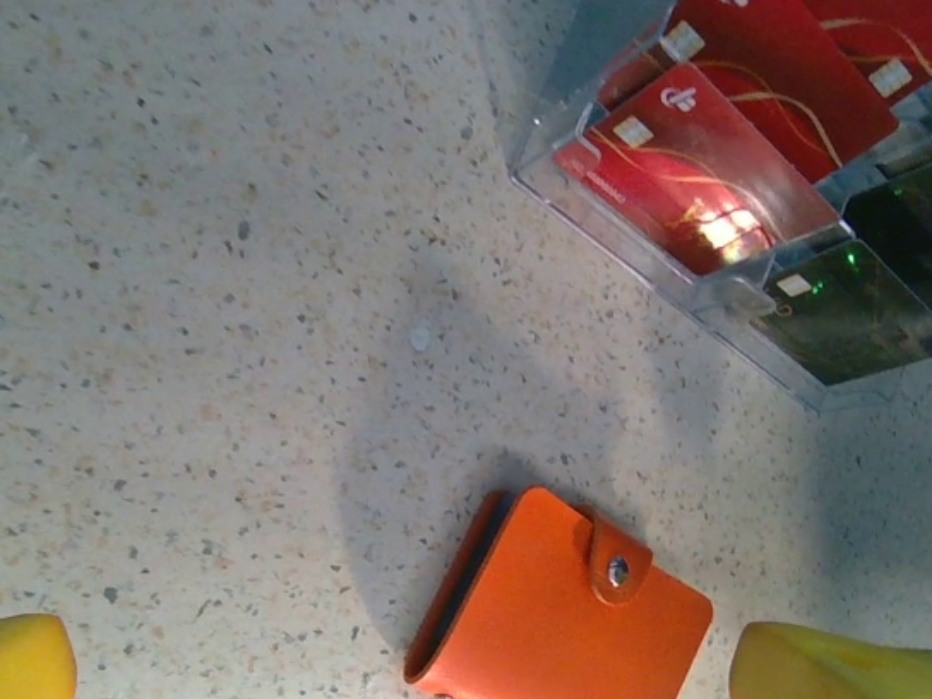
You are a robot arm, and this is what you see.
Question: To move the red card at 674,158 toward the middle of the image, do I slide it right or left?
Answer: Left.

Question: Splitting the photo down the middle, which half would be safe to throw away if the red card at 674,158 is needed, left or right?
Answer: Left.

